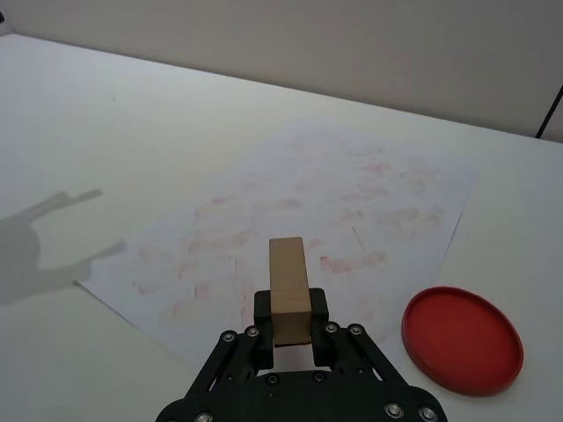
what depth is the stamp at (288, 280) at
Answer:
About 0.168 m.
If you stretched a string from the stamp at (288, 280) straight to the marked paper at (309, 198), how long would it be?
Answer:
About 0.149 m.
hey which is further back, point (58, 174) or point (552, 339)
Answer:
Point (58, 174).
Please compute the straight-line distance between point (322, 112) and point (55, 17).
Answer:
About 0.562 m.
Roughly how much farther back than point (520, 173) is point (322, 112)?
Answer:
About 0.101 m.
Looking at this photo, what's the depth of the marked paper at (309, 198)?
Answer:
About 0.309 m.
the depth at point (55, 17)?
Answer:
About 0.636 m.
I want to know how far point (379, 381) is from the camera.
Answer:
About 0.107 m.
